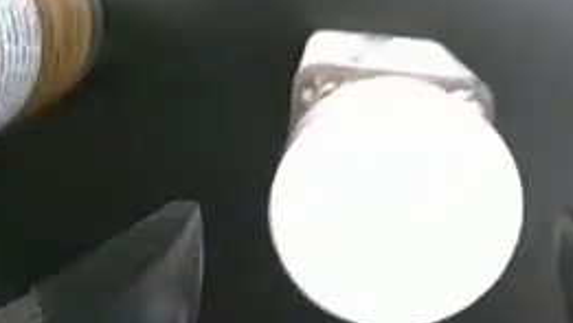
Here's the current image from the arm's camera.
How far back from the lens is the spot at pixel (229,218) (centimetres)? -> roughly 23.8 cm
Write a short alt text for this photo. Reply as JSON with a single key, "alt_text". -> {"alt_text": "Wrist camera view of a dark surface with a bright round-topped object, part of a brown and white item in the corner, and dark gripper fingers at the edges"}
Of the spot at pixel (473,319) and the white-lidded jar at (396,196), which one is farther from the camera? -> the spot at pixel (473,319)
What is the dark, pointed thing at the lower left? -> A gripper finger
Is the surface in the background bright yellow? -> No, it's dark grey or black.
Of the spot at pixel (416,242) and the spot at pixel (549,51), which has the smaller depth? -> the spot at pixel (416,242)
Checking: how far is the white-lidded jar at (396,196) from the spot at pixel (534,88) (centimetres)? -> roughly 13.4 cm
